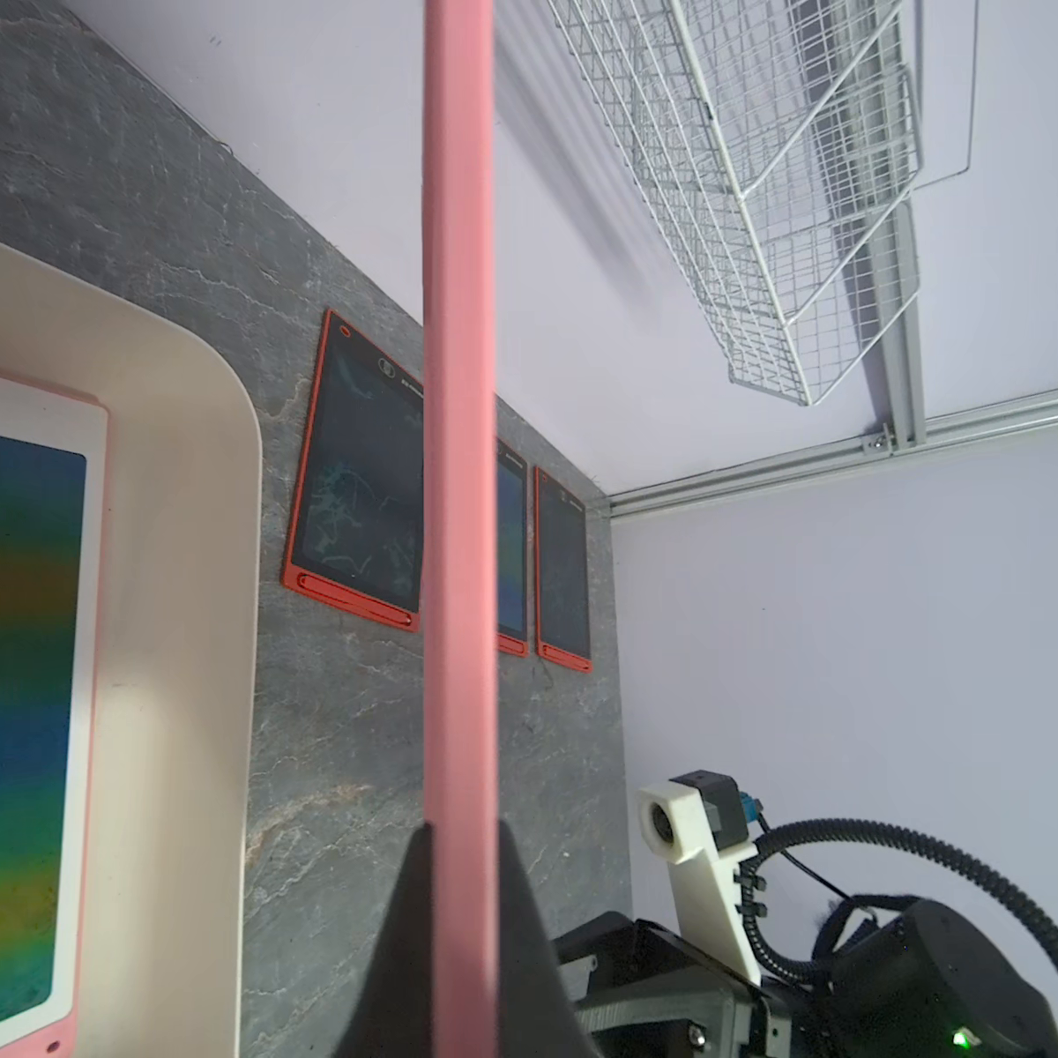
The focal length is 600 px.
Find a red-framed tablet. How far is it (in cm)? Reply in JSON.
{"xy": [357, 512], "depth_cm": 47.5}
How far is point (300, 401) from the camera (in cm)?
44.9
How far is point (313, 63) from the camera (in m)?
0.398
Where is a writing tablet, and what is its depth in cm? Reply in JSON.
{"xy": [521, 604], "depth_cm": 65.5}
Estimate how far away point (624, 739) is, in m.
0.886
